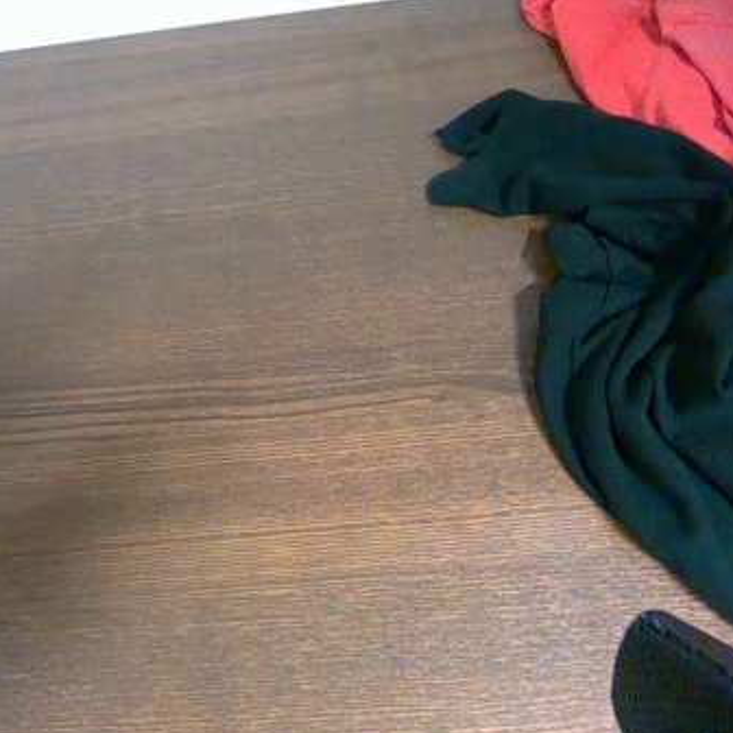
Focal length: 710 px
Please find the distance between the dark cloth at (692, 413) and the gripper's fingertips.
Answer:
Around 35.3cm to the dark cloth at (692, 413).
